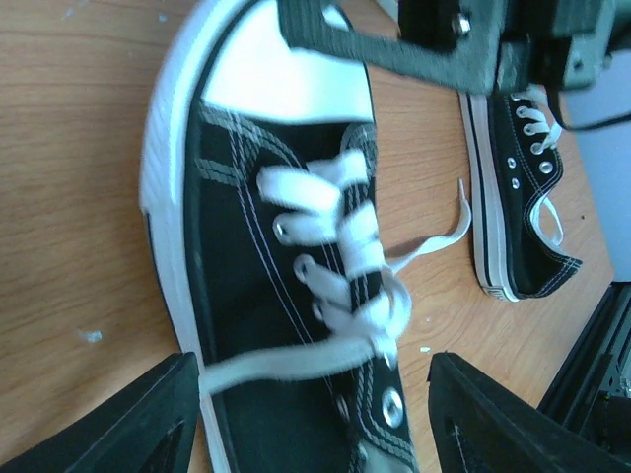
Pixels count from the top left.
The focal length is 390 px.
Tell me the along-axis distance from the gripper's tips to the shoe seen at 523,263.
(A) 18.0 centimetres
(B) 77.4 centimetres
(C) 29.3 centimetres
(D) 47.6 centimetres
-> A
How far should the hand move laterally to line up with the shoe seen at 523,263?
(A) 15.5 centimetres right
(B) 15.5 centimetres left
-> A
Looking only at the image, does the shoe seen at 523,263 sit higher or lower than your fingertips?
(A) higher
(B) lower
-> A
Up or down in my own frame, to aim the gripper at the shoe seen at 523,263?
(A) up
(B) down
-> B
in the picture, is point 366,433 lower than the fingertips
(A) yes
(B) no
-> A
